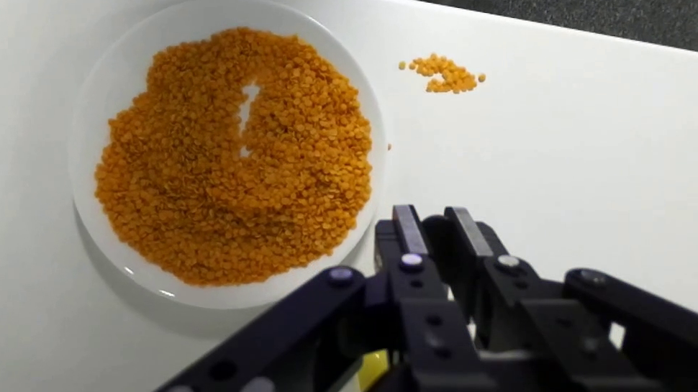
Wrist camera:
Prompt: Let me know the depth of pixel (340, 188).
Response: It's 292 mm away.

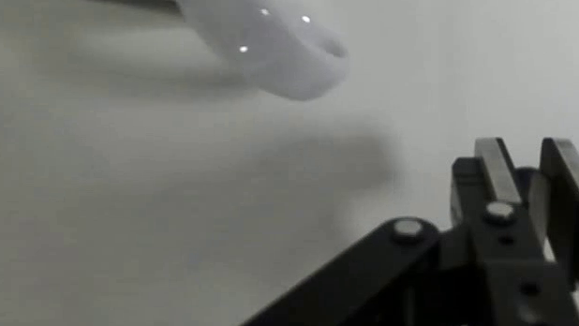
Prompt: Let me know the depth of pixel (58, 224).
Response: It's 268 mm away.

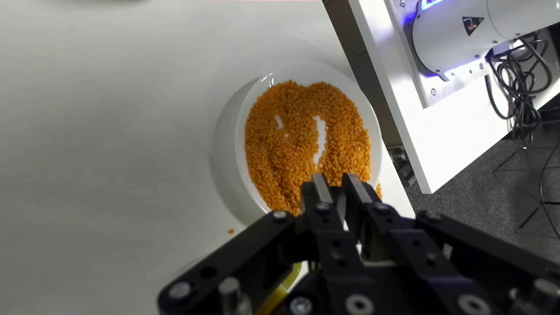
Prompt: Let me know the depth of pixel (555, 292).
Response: It's 89 mm away.

